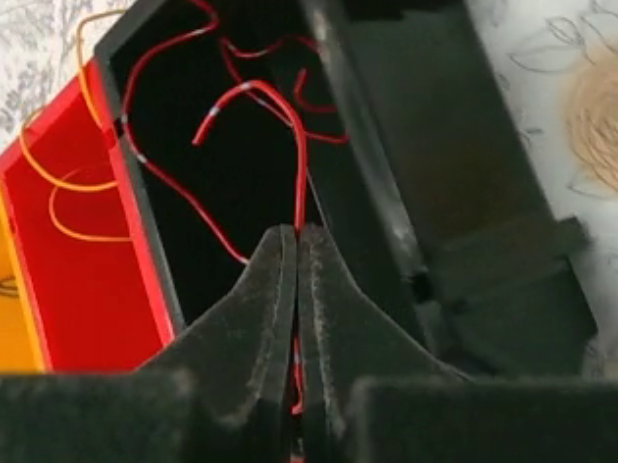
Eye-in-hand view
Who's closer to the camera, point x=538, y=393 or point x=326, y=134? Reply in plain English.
Measured from the camera, the closer of point x=538, y=393 and point x=326, y=134 is point x=538, y=393.
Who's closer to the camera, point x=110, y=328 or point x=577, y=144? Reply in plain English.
Measured from the camera, the closer of point x=110, y=328 and point x=577, y=144 is point x=577, y=144.
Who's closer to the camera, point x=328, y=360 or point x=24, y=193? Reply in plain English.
Measured from the camera, the closer of point x=328, y=360 and point x=24, y=193 is point x=328, y=360.
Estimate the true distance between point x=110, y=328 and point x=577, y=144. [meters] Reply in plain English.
Taking depth into account, point x=110, y=328 and point x=577, y=144 are 0.241 m apart.
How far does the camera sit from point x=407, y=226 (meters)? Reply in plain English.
The distance from the camera to point x=407, y=226 comes out to 0.189 m.
